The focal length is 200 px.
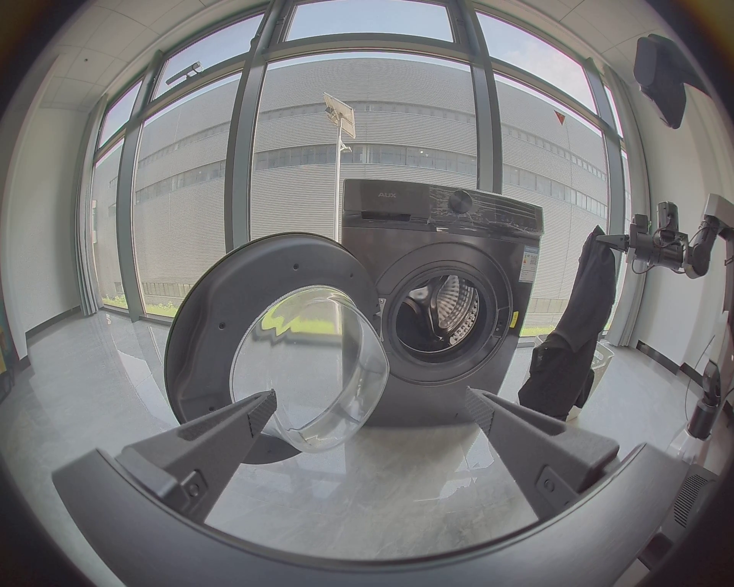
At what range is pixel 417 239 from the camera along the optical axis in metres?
0.484

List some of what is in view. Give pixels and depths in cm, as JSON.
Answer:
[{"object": "open door", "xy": [275, 343], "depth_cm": 26.2}]

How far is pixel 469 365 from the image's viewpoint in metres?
0.591

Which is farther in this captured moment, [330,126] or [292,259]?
[330,126]

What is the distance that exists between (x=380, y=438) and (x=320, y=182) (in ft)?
4.230

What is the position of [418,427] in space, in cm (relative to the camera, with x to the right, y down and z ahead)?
(20.4, 52.7, 67.4)

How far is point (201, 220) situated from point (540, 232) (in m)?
1.755

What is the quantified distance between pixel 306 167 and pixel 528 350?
1.961m

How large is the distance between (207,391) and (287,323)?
0.481ft

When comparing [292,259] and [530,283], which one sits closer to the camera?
[292,259]

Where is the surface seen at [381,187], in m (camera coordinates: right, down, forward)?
(0.037, -0.260, 0.452)

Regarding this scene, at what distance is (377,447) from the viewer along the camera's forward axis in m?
0.600

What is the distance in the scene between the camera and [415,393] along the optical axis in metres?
0.619

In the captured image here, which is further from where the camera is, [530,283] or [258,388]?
[530,283]

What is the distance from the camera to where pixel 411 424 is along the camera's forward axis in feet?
2.186

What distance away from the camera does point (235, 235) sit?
1016mm

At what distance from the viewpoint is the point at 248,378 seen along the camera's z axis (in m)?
0.238

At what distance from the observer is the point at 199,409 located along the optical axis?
188mm
